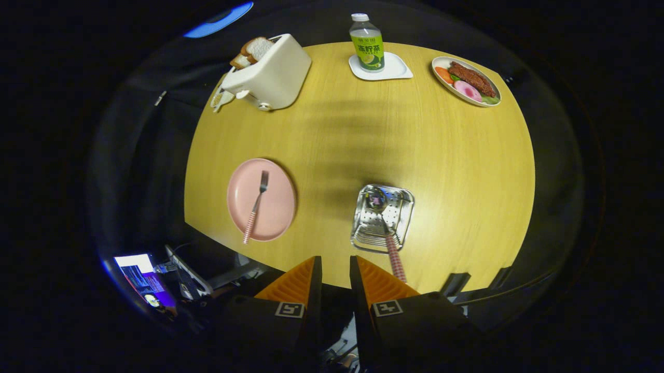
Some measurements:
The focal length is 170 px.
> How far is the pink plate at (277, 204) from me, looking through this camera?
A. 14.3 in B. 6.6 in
A
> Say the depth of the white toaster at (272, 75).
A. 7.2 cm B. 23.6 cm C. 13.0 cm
B
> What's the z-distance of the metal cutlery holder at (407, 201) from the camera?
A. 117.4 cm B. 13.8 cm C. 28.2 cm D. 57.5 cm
C
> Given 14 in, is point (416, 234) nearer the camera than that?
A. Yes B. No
A
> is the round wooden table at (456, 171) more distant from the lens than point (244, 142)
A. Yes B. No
B
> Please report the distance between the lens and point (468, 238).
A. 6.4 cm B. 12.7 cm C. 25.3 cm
C
